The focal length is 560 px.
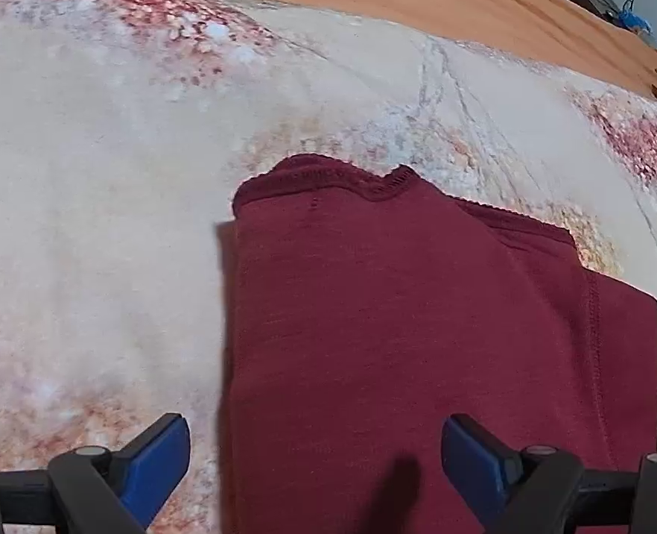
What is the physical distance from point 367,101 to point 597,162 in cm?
25.8

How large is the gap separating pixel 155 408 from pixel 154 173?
3.97 inches

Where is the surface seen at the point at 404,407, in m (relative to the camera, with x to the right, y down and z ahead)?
(0.027, 0.049, 0.191)

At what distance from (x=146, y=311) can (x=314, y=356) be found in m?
0.067

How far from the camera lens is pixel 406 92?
36.5cm

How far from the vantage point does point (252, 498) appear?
0.575 feet

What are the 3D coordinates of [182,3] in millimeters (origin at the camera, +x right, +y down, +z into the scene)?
(-77, -142, 267)

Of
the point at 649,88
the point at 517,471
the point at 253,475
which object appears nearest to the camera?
the point at 517,471

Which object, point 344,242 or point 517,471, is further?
point 344,242

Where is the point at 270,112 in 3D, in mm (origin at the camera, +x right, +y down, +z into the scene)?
(-29, -78, 273)

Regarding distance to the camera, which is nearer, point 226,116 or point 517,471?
point 517,471

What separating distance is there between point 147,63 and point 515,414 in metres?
0.225

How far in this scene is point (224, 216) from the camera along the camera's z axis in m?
0.240

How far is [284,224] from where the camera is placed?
21.6 cm

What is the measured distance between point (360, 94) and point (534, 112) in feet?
0.688

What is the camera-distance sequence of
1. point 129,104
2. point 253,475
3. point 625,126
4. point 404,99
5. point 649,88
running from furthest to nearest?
point 649,88
point 625,126
point 404,99
point 129,104
point 253,475

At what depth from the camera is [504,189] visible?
366 mm

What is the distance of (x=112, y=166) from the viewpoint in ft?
0.726

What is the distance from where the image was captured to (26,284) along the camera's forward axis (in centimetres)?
18.3

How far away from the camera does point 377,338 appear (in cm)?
20.1

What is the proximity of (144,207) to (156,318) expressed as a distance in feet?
0.159

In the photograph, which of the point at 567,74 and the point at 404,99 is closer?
the point at 404,99

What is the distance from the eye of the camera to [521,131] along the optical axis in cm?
42.0
